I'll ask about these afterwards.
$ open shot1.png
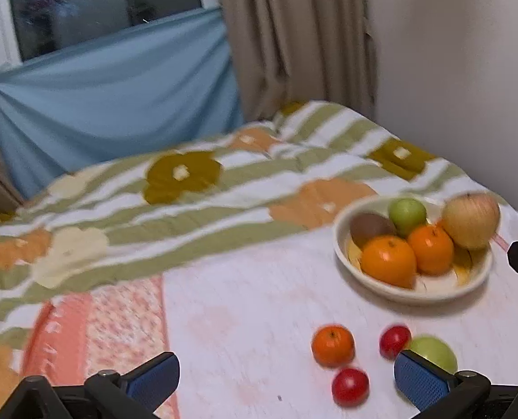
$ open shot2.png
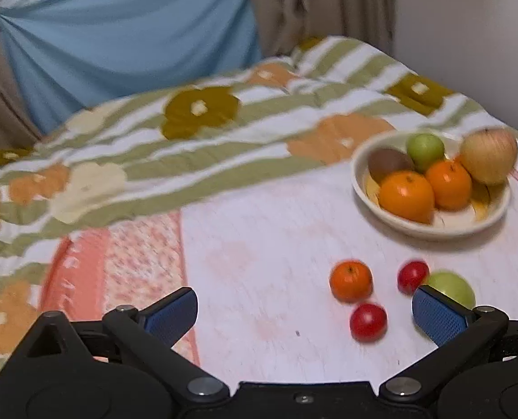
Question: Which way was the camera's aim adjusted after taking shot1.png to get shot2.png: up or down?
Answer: down

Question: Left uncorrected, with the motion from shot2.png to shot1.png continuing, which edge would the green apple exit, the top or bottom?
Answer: bottom

